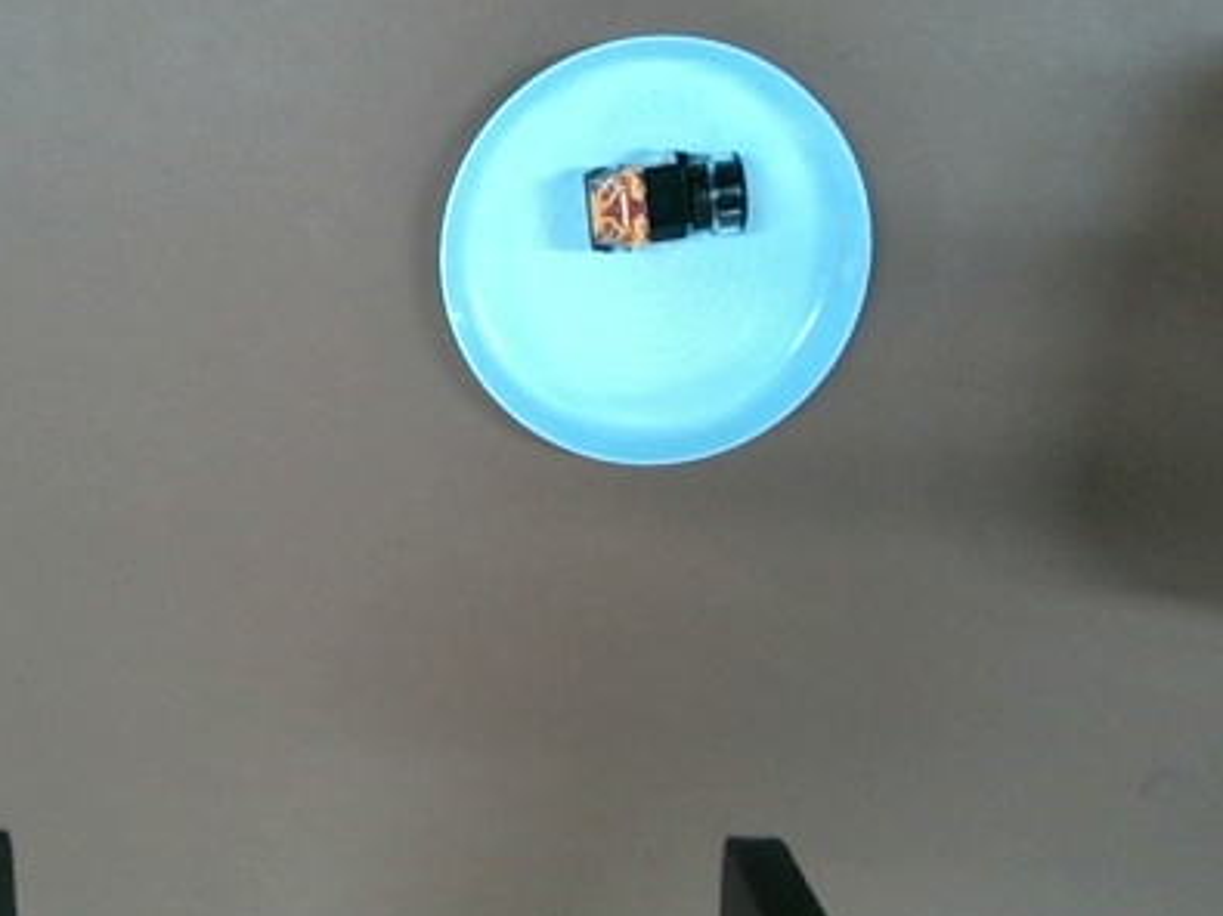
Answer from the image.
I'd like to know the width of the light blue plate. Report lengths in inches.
7.4 in, roughly.

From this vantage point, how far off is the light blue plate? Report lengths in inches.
About 21.5 in.

